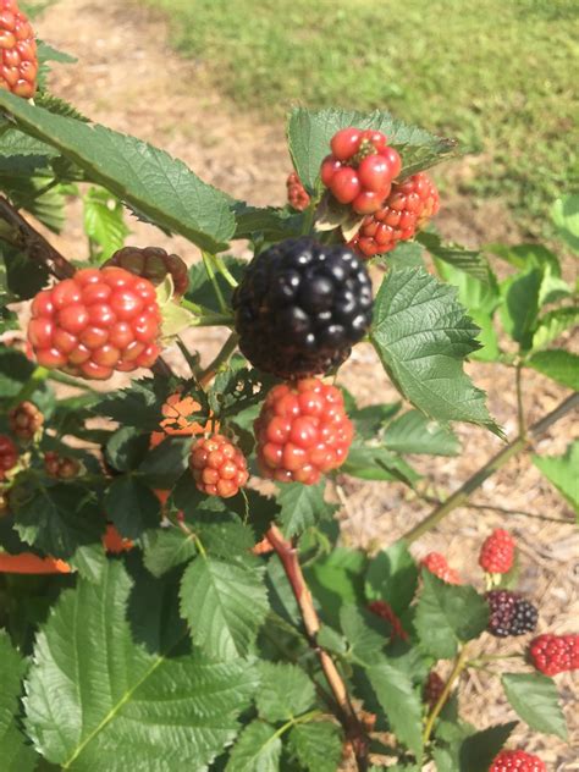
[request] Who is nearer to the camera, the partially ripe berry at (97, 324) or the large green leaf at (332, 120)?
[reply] The partially ripe berry is the nearer one.
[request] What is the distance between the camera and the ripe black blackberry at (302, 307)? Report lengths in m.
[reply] Roughly 0.215 m.
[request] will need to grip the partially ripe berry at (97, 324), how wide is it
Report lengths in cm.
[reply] Best guess: 1.9 cm.
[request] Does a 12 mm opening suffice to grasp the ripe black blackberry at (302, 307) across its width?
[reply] no
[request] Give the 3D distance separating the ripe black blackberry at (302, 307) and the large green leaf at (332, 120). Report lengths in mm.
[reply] That's roughly 65 mm.
